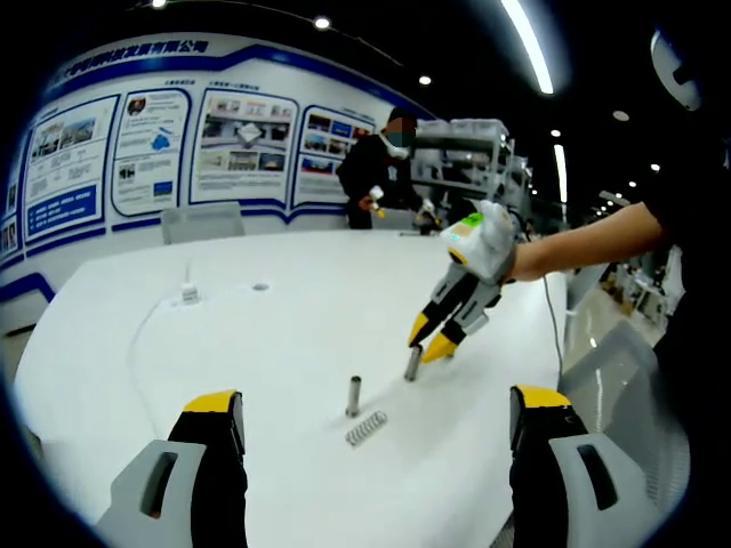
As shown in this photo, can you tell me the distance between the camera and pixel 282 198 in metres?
2.117

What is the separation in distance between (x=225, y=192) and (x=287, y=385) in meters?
2.035

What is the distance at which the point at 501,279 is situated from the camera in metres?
0.252

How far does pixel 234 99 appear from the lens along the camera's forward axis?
1.377 meters

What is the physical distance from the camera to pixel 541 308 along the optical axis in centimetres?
62.5

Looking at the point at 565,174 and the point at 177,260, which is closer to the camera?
the point at 177,260

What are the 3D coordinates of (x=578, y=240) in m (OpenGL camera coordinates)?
(0.259, 0.050, -0.221)

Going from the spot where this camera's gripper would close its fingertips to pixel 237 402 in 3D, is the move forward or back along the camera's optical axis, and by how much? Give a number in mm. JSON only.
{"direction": "back", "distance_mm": 28}

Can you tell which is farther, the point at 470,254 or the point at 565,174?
the point at 565,174

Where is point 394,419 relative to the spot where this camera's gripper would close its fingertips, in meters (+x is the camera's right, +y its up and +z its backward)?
(0.022, -0.104, -0.132)

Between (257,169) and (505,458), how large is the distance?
233.8 cm

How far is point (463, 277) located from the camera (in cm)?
29.3

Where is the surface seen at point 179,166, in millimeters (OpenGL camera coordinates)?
(-1541, 907, -1312)

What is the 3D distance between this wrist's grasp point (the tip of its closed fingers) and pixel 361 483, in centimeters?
14.0

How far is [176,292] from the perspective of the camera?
417 millimetres

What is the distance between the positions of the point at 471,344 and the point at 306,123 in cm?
239.7

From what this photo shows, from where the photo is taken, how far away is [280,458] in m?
0.175

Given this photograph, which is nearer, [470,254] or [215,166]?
[470,254]

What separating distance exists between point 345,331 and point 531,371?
1.131 ft

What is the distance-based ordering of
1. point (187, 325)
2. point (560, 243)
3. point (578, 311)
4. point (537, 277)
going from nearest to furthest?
point (560, 243) → point (537, 277) → point (187, 325) → point (578, 311)

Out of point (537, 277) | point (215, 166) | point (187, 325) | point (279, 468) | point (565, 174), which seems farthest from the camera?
point (565, 174)

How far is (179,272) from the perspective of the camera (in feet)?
1.694

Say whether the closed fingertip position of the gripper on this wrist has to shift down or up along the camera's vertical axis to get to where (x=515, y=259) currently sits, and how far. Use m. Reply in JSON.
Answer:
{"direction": "up", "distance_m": 0.082}

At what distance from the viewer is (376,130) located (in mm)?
2540

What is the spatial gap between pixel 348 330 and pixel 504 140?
2736 millimetres

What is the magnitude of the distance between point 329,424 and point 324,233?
1.058 m

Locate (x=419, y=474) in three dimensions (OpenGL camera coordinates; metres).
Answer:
(0.046, -0.192, -0.178)
